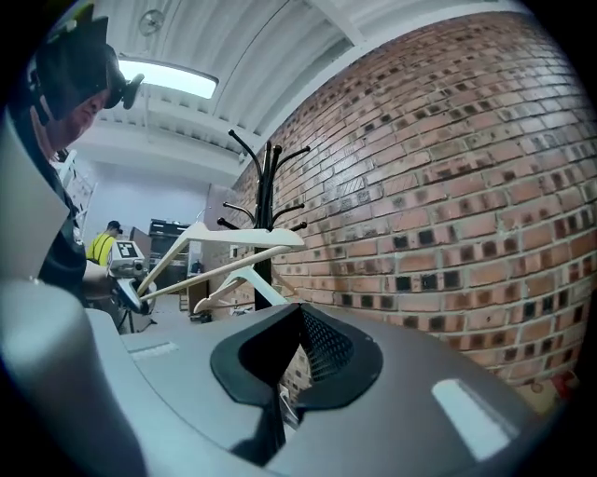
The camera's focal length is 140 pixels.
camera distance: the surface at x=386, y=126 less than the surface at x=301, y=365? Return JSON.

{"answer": true}

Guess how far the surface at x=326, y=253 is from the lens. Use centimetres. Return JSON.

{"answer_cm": 58.2}

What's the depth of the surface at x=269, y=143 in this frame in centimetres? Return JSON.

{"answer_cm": 51.7}

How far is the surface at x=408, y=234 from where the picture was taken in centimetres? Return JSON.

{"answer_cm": 36.1}

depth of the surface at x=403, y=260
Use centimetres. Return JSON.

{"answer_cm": 36.4}

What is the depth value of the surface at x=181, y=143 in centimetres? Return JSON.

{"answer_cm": 134.8}

